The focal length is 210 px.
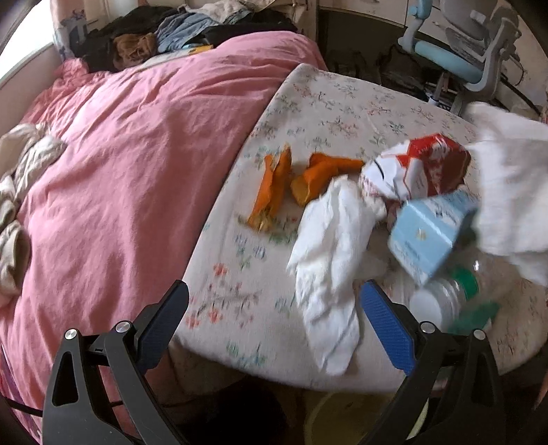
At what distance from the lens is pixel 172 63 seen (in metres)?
0.362

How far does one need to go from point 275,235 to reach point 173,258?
0.289 feet

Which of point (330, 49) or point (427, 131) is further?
point (330, 49)

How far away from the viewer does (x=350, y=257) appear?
0.442ft

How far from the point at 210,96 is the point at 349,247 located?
25.5 cm

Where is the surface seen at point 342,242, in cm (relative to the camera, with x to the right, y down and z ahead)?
(4.6, 1.3, 13.9)

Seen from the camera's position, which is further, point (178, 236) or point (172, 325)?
point (178, 236)

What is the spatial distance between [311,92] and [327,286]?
317 millimetres

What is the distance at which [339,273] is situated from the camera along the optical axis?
0.136 metres

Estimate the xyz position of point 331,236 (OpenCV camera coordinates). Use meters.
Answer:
(0.039, 0.010, 0.143)

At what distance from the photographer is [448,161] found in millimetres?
150

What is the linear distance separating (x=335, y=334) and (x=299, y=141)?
208 millimetres

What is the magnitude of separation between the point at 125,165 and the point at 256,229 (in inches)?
5.97

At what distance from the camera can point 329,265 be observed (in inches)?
5.52

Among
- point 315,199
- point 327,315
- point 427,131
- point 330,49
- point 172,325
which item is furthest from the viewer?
point 330,49

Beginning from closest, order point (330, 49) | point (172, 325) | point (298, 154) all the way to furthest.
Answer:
point (172, 325) < point (298, 154) < point (330, 49)

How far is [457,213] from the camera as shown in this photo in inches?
3.92

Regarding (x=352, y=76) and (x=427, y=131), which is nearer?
(x=427, y=131)

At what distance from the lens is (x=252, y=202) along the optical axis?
192mm

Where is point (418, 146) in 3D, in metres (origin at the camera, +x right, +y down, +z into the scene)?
(0.120, -0.063, 0.141)

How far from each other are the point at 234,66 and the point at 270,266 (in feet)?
1.095

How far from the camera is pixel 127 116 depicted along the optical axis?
24.2 centimetres

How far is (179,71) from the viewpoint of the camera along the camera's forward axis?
30.3cm
